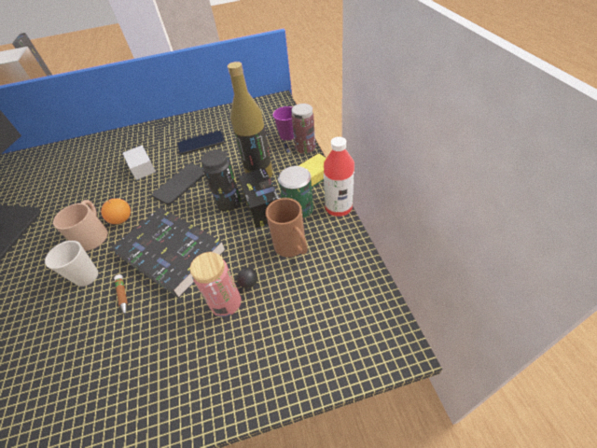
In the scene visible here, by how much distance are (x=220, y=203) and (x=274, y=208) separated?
0.587 ft

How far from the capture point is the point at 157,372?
0.607 m

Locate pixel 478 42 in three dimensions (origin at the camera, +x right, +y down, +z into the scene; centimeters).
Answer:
(31.3, -31.6, 59.0)

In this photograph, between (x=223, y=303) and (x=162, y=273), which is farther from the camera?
(x=162, y=273)

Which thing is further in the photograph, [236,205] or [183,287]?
[236,205]

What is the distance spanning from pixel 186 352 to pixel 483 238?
25.21 inches

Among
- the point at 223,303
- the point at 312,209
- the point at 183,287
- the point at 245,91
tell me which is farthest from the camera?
the point at 312,209

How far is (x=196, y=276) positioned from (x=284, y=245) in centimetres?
21.0

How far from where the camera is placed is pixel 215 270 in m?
0.572

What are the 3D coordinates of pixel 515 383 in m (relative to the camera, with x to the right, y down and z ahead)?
(0.765, 0.561, 1.195)

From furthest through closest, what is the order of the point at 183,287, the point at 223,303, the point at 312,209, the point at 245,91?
the point at 312,209 → the point at 245,91 → the point at 183,287 → the point at 223,303

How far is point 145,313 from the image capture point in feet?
2.259

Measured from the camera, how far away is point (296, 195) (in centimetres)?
75.3

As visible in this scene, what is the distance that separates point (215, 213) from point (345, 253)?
13.71 inches

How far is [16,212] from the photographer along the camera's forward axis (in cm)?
91.4

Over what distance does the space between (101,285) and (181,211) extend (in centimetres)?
24.9

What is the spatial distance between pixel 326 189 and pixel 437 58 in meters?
0.357

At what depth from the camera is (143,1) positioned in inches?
61.48

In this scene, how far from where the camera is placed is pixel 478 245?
0.738 metres

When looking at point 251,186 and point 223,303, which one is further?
point 251,186

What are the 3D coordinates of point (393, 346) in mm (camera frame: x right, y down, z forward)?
(168, 217, 600)

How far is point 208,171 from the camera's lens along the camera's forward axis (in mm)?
758

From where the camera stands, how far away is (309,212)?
0.811m
